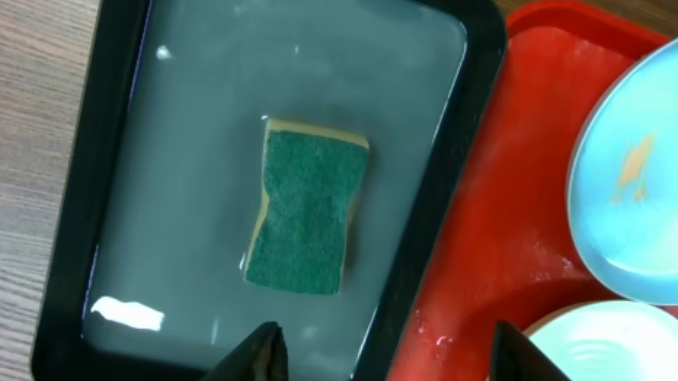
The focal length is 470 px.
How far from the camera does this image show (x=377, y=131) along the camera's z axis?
276 millimetres

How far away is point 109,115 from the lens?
0.828 feet

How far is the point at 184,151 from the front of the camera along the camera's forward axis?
0.27m

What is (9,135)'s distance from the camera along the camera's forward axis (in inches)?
10.60

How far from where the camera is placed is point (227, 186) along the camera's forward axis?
0.28m

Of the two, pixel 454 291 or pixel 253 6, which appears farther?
pixel 454 291

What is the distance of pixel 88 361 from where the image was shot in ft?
0.96

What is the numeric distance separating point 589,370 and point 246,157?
0.28 m

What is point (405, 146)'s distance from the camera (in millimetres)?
278

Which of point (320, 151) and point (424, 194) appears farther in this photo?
point (424, 194)

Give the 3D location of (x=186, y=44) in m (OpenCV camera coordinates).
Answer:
(-0.080, -0.078, 0.259)

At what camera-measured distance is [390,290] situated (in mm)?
292

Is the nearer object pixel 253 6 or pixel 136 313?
pixel 253 6

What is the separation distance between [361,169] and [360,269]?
7.4 centimetres

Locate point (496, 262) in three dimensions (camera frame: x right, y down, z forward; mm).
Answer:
(104, 47, 302)

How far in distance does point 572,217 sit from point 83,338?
305 millimetres

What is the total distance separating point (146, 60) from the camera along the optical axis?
26.1 cm

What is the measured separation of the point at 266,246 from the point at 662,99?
255 millimetres

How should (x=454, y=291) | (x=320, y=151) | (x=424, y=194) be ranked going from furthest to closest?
(x=454, y=291) > (x=424, y=194) > (x=320, y=151)

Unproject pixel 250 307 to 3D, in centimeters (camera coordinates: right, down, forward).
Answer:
(-5.3, 7.2, 30.0)

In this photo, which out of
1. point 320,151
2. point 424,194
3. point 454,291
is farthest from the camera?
point 454,291

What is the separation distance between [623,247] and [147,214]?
302 millimetres

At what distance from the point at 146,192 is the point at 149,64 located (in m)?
0.07
